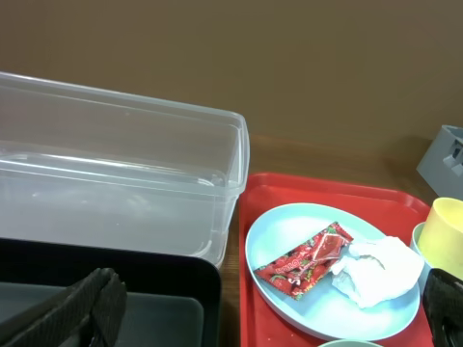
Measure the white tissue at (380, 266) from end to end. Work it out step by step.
Physical size ≈ 7.9 cm
Edge pixels: (353, 300), (401, 241)
Apparent size = √((401 - 353)² + (300 - 241)²) = 76 px
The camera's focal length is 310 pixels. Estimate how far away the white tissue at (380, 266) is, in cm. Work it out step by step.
Distance = focal length · physical size / apparent size = 310 · 7.9 / 76 = 32.2 cm
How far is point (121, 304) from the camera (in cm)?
9.5
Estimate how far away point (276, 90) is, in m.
0.586
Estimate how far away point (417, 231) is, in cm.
35.9
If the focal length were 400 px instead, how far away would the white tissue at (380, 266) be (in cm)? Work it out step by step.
Distance = focal length · physical size / apparent size = 400 · 7.9 / 76 = 41.6 cm
